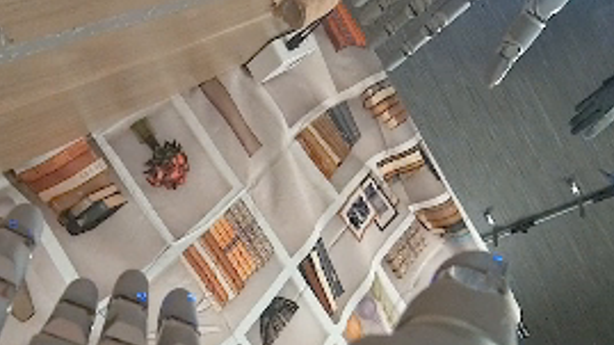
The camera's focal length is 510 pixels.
> I want to know how far pixel (279, 243) is from the camera.
A) 91.3 cm B) 42.2 cm
A
> I want to know how far pixel (596, 250) is from the camera.
A) 223.4 cm B) 473.3 cm
A
> I want to know how far pixel (179, 49) is from the camera.
A) 65.1 cm B) 43.9 cm
A
> I want to know how far pixel (309, 332) is from the camera.
A) 87.8 cm B) 163.1 cm
A
> I want to know how far pixel (580, 213) is from the camera.
A) 1024.0 cm B) 2201.5 cm C) 221.6 cm D) 476.3 cm
C
> I want to know how far pixel (233, 254) is from the camera.
A) 171.8 cm B) 82.0 cm
B
> I want to know how far pixel (514, 243) is from the camera.
A) 234.1 cm B) 123.9 cm
A
